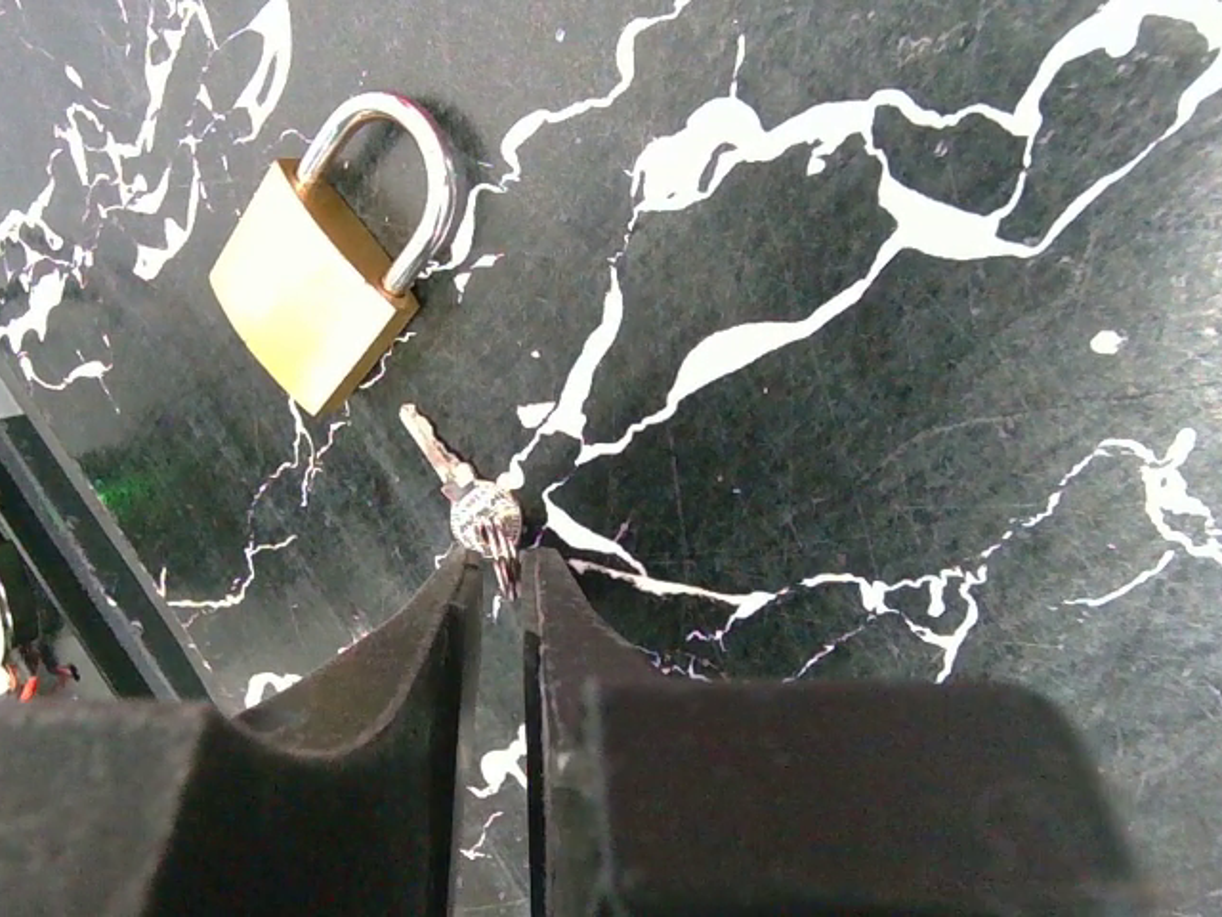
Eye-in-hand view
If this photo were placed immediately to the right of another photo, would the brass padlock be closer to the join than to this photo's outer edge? yes
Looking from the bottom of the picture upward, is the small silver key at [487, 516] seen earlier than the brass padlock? yes
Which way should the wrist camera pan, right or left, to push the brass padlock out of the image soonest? right
